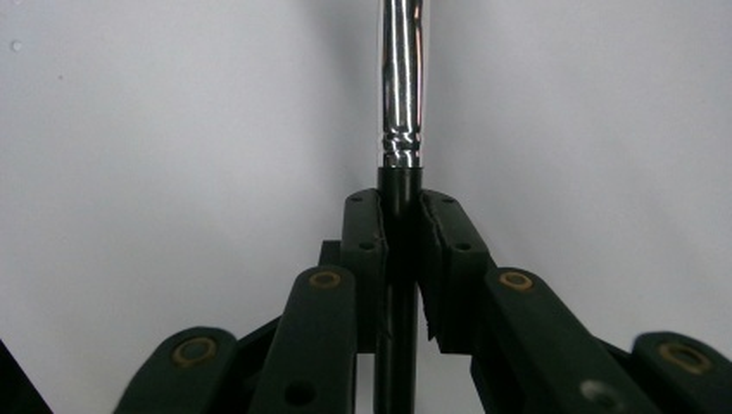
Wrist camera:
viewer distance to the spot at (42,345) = 4.8 inches.
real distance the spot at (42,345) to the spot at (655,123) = 8.9 inches.
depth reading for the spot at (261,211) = 5.0 inches.
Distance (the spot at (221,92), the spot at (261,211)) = 1.7 inches.
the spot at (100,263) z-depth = 4.9 inches.
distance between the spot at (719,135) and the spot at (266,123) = 6.4 inches.
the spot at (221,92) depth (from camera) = 5.0 inches.
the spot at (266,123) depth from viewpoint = 5.0 inches.
